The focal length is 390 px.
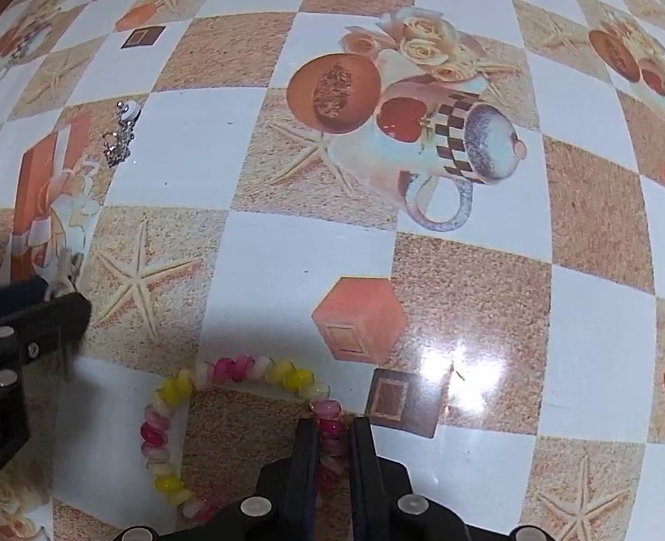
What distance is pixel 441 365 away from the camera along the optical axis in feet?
0.42

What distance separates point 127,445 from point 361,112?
165 millimetres

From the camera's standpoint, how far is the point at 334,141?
0.507ft

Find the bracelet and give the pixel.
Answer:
[227, 370]

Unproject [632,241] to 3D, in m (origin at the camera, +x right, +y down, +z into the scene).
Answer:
(0.137, -0.020, 0.140)

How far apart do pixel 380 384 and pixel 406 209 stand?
65 mm

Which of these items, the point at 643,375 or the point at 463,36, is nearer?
the point at 643,375

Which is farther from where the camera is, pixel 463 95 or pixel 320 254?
pixel 463 95

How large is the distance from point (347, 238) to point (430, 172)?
0.04 m

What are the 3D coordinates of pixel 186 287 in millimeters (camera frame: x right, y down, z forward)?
(-54, 5, 138)

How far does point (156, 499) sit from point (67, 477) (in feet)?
0.15

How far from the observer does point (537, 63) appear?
0.17 m

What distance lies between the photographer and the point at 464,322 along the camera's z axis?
0.430ft

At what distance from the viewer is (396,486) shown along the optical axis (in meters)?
0.08

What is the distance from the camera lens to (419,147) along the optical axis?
0.501 feet

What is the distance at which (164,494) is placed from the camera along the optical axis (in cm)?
11.5

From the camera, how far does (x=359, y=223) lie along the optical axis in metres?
0.14
